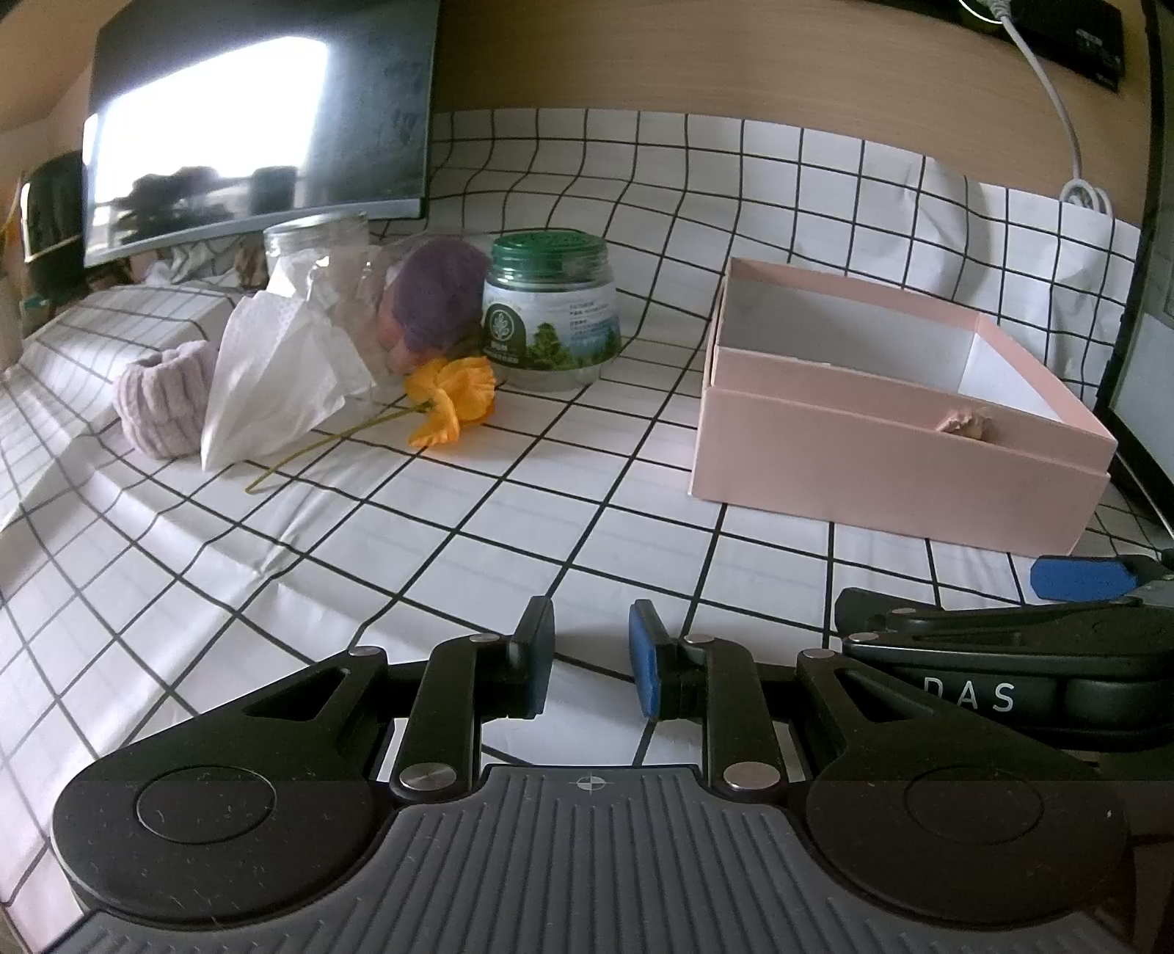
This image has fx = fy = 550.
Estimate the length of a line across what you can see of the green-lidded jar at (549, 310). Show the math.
Physical size ≈ 7.5 cm
Edge pixels: (483, 310), (617, 310)
Apparent size = 617 − 483 = 134 px
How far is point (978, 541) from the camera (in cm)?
20.3
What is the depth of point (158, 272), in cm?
53.7
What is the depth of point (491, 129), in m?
0.434
